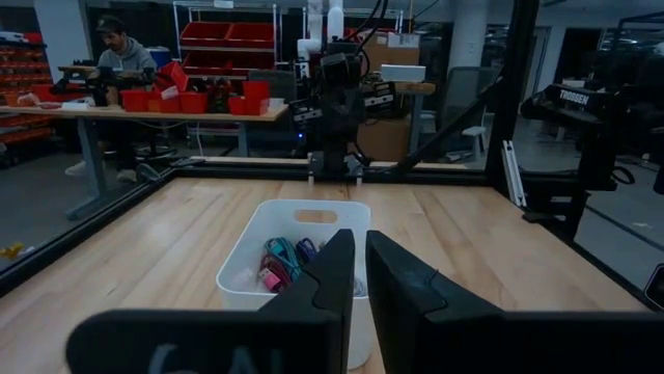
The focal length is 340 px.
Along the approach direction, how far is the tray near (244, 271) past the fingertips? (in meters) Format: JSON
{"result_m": 0.211}
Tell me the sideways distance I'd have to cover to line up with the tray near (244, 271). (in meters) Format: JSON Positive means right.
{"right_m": -0.107}
